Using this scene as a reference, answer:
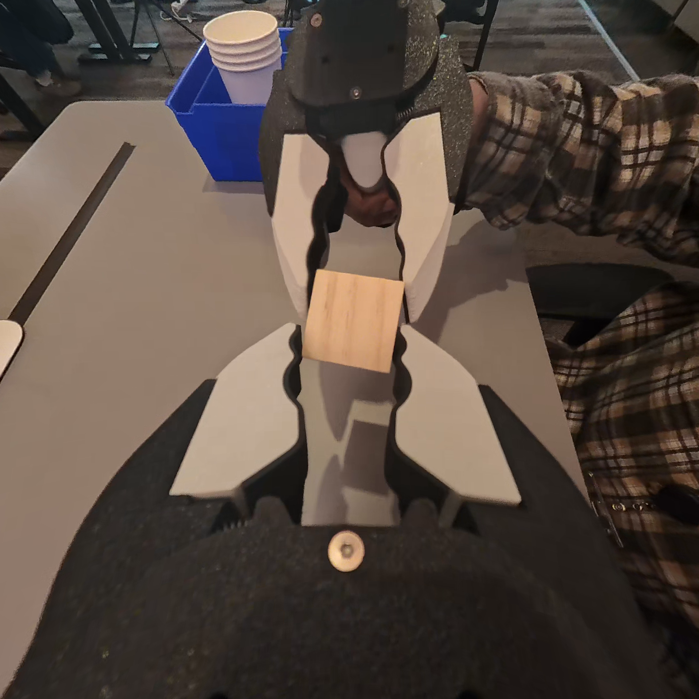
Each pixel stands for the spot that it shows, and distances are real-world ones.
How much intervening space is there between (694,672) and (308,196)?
1.663 feet

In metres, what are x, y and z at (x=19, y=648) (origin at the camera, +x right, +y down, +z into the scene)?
(-0.237, 0.215, 0.210)

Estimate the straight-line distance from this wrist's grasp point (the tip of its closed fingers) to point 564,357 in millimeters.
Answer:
407

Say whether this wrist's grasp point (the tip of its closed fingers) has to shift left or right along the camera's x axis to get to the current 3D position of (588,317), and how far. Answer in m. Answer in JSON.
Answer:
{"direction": "right", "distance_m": 0.306}

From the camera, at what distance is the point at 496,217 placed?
0.275 meters

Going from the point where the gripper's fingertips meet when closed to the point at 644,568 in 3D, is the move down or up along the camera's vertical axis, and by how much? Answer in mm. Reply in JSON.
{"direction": "down", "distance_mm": 218}

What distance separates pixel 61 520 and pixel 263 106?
1.491 feet

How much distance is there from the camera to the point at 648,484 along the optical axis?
10.95 inches

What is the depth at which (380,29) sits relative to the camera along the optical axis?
0.434ft

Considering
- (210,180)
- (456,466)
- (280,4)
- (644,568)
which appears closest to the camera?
(456,466)

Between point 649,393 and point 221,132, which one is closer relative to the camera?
point 649,393

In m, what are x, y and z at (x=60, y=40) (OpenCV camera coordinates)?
(-2.016, -2.156, 2.049)

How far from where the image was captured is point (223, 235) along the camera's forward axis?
15.33 inches

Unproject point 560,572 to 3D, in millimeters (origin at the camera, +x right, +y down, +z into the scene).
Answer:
(36, 38, 51)

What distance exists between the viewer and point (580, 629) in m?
0.041

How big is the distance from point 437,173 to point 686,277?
1672 mm

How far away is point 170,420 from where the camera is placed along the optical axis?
3.04 inches

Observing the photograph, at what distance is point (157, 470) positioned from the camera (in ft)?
0.213

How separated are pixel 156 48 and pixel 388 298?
11.573 ft

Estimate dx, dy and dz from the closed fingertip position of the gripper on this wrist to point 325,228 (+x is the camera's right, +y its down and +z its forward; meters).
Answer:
(-0.012, -0.057, 0.017)

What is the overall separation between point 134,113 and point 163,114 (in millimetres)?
55

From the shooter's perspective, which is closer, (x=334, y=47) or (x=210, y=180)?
(x=334, y=47)

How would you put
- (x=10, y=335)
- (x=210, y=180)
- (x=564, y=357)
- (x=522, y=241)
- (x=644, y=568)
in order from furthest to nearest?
(x=522, y=241) > (x=210, y=180) > (x=564, y=357) > (x=10, y=335) > (x=644, y=568)

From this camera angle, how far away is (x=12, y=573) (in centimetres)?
23.0

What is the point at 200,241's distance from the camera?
1.265 ft

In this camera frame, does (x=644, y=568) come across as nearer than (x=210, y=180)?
Yes

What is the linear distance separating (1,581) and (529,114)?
528 millimetres
